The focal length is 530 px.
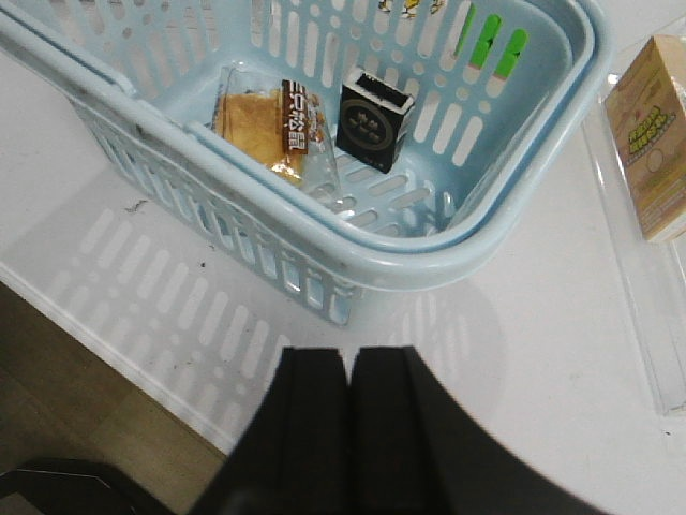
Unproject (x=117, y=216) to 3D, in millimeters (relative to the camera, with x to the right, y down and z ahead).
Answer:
(-174, -23, 417)

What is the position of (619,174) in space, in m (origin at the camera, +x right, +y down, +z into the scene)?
(0.252, -0.064, 0.480)

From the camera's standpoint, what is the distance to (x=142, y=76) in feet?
1.358

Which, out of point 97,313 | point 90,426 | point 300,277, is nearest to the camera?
point 300,277

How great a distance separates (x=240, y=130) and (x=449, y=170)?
6.88 inches

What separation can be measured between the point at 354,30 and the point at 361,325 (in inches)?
8.76

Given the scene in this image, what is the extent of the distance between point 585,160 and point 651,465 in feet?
0.850

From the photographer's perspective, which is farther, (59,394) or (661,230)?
(59,394)

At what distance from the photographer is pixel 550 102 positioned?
0.263m

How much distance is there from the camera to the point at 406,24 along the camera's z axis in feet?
1.228

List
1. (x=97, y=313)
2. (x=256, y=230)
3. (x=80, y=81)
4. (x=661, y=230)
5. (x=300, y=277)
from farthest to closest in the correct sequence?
1. (x=661, y=230)
2. (x=97, y=313)
3. (x=300, y=277)
4. (x=256, y=230)
5. (x=80, y=81)

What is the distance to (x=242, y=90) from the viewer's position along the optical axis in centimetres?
48.0

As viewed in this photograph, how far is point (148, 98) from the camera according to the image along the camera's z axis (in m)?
0.431

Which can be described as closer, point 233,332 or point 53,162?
point 233,332

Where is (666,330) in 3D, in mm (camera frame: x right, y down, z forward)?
(254, 67, 415)

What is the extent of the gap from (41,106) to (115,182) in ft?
0.344

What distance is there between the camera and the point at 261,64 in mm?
487

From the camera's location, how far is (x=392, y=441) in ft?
0.274

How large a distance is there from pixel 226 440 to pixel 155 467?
855mm

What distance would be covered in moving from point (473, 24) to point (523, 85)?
0.051 meters

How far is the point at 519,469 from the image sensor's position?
0.237 feet

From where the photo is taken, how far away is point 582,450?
1.202ft
